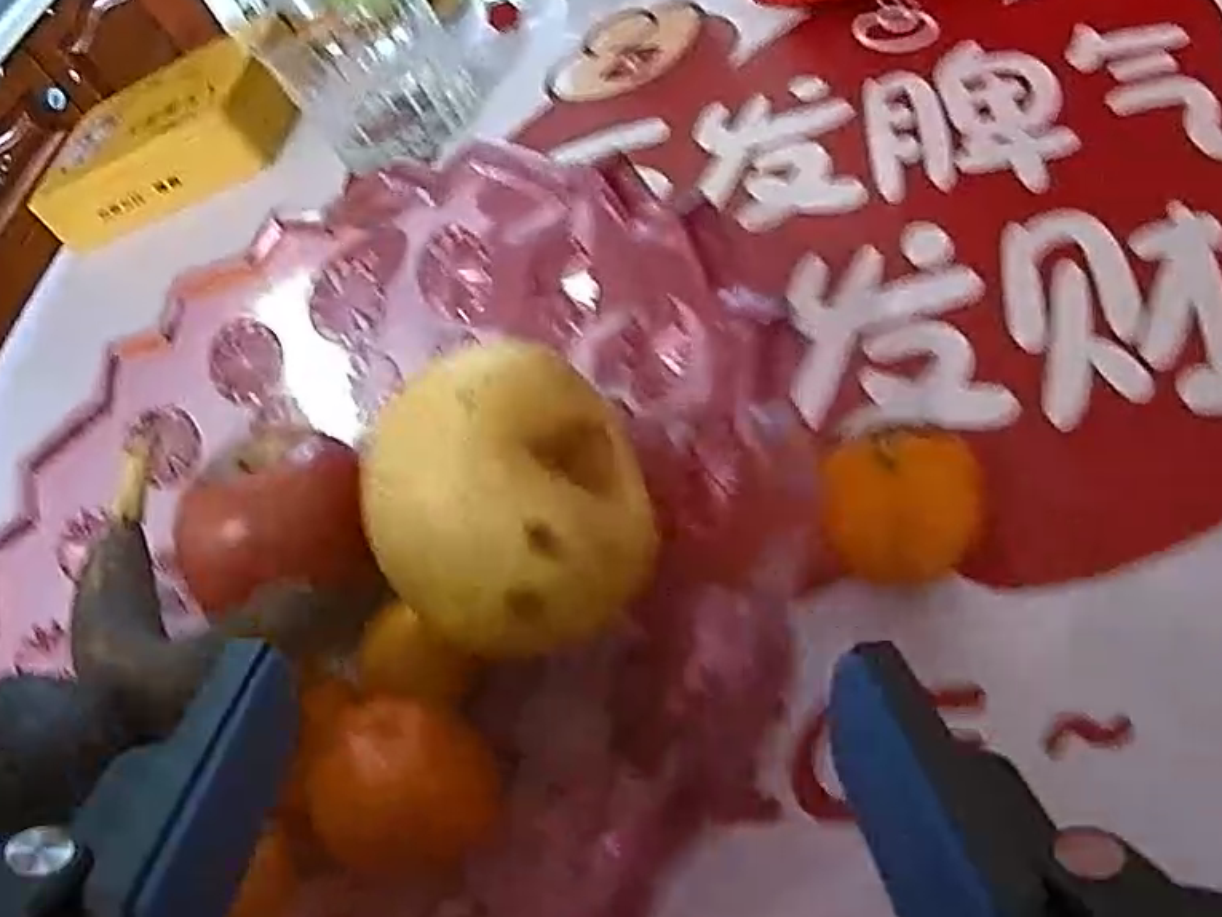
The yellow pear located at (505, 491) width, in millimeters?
Approx. 65mm
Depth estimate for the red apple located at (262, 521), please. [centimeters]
Approx. 26.0cm
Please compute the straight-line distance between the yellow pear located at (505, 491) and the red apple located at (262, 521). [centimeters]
Approx. 9.5cm
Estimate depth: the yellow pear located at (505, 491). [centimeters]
Approx. 19.9cm
